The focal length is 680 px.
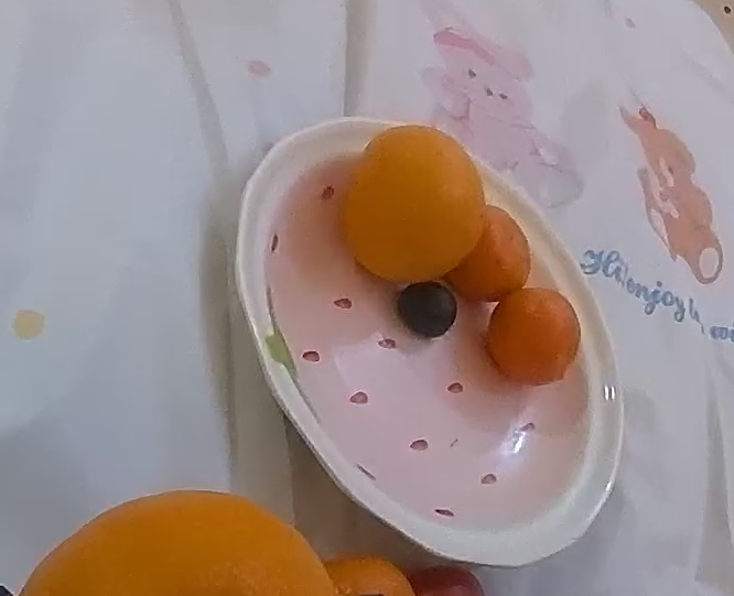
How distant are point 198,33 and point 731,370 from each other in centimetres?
37.5

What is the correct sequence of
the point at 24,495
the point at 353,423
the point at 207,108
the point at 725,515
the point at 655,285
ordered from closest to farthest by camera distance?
1. the point at 24,495
2. the point at 353,423
3. the point at 207,108
4. the point at 725,515
5. the point at 655,285

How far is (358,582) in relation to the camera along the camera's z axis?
0.19 m

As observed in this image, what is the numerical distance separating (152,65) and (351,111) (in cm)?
9.8

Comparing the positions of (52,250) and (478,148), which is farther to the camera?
(478,148)

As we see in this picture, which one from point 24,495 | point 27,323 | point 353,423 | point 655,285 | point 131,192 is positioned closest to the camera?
point 24,495

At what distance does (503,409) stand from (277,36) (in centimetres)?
20.3

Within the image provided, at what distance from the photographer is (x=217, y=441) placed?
20.9cm

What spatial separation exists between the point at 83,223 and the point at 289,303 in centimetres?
8.2

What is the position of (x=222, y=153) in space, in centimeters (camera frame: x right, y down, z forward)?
(-5.5, -5.9, 26.4)

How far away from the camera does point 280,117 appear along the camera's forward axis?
0.963 feet

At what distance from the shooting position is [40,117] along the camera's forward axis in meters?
0.22

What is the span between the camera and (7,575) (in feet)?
0.50

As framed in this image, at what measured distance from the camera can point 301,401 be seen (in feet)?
0.71

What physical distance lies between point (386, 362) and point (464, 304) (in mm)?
58

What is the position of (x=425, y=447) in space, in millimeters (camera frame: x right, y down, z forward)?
(24, 58, 266)

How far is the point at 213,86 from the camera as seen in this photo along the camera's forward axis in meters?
0.28

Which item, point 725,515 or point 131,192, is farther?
point 725,515

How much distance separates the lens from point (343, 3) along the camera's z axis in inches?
14.14

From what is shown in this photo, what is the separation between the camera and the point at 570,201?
386 mm

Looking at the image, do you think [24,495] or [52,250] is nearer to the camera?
[24,495]

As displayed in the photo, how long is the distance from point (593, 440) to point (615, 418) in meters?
0.02

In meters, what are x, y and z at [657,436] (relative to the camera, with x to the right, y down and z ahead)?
(0.160, 0.065, 0.338)
